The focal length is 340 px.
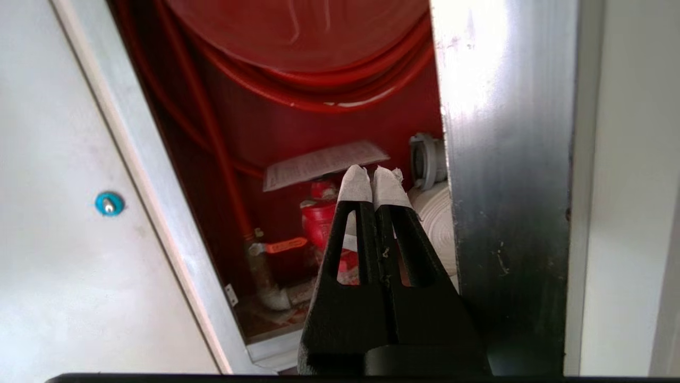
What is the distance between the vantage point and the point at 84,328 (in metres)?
0.735

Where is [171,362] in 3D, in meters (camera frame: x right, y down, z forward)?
(-0.401, 0.398, 0.813)

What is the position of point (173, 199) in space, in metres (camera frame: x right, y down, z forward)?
(-0.249, 0.009, 0.513)

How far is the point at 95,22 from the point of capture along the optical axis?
42.1cm

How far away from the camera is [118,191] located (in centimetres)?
65.1

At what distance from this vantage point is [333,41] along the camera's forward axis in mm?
458

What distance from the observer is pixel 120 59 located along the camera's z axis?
0.439 m

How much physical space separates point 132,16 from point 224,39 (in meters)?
0.149

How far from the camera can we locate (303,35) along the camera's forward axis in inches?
17.72

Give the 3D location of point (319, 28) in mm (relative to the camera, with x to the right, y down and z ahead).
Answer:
(-30, -211, 448)

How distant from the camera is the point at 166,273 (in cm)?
73.6

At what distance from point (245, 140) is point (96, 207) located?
322 millimetres

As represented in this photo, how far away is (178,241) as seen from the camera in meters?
0.520

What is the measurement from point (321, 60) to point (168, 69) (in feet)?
0.787

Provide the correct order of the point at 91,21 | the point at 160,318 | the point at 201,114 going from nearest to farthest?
the point at 91,21 < the point at 201,114 < the point at 160,318

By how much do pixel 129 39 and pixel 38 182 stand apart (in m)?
0.367

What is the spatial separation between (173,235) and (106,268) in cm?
31.2

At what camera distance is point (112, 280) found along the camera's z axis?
715 mm

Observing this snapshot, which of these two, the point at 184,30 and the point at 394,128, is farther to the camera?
the point at 394,128

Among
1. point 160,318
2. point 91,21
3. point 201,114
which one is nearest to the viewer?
point 91,21

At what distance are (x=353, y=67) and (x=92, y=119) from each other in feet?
1.524

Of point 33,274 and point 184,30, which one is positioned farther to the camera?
point 33,274

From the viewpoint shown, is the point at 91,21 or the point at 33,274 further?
the point at 33,274
